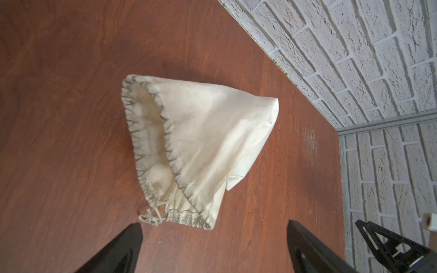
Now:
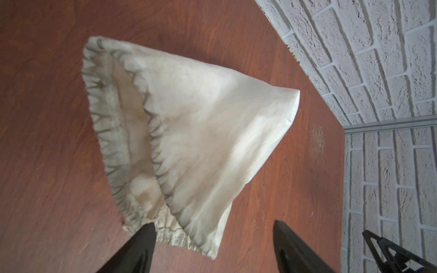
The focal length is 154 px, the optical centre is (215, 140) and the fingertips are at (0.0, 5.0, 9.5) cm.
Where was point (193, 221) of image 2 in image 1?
[194, 194]
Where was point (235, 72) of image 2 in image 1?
[225, 88]
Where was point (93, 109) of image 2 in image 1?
[128, 117]
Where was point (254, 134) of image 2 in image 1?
[239, 133]
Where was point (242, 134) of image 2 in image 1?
[229, 133]
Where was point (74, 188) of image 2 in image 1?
[101, 184]
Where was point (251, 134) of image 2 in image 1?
[237, 133]
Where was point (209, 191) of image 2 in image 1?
[206, 174]
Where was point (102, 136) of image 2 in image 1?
[134, 134]
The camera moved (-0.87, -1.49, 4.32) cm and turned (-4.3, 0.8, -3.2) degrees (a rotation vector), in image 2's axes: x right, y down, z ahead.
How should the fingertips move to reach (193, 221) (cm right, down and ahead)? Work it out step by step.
Match in image 1: (194, 194)
Lens distortion: small
Without the rotation = (194, 194) rotated by (4.3, -0.8, 3.2) degrees = (190, 180)
Disparity in y = 180 - 221 = -41 px
Pixels from centre = 180 - 140 = 40 px
Depth = (focal length × move down - pixels from centre × move ahead) / disparity = (154 × (-1.49) - 40 × 4.32) / (-41) = (-229.46 - 172.8) / (-41) = -402.26 / (-41) = 9.8 cm
Right of the camera ≈ -1.4 cm
Down from the camera ≈ 4.8 cm
Offset = (right, down, depth) - fingertips = (-1.4, 4.8, 9.8) - (0.0, 5.0, 9.5) = (-1.4, -0.2, 0.3) cm
Between the fingers? yes
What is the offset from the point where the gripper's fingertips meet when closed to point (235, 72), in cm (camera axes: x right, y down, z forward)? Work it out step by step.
Match in image 1: (225, 88)
Lens distortion: small, but non-square pixels can throw off triangulation
Depth by eye ≈ 17.2 cm
Right of the camera ≈ 2.2 cm
Down from the camera ≈ -7.1 cm
Offset = (right, down, depth) - fingertips = (2.2, -7.1, 17.2) - (0.0, 5.0, 9.5) = (2.2, -12.1, 7.7) cm
Between the fingers? no
